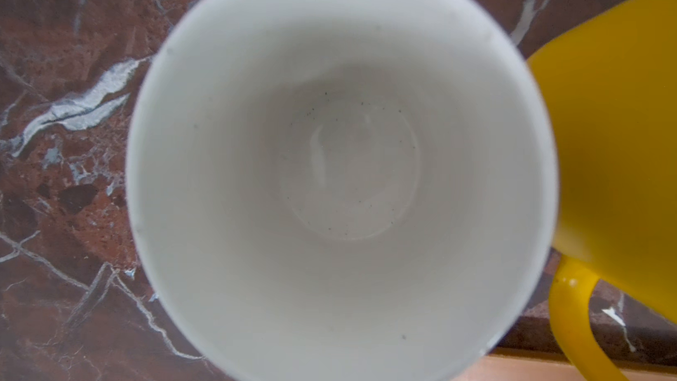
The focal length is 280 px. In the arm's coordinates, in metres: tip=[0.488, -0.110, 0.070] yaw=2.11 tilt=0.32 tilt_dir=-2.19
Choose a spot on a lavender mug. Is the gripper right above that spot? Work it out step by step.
Lavender mug: pixel (338, 173)
Going straight down, the gripper lands at: (342, 276)
Offset right in the image ≈ 0.000 m
Offset up in the image ≈ 0.054 m
Image right, in the arm's axes = (cos(yaw), sin(yaw)) = (cos(2.11), sin(2.11)) = (-0.513, 0.858)
Image up, in the arm's axes = (-sin(yaw), cos(yaw)) = (-0.858, -0.513)
Move = offset right · image right + offset up · image up = 0.000 · (-0.513, 0.858) + 0.054 · (-0.858, -0.513) = (-0.046, -0.028) m
Goal = tip + move = (0.488, -0.110) + (-0.046, -0.028) = (0.442, -0.138) m
Distance to move = √((-0.046)² + (-0.028)²) = 0.054 m
Lined up (within 0.02 m)? 0.054 ≥ 0.02, so no
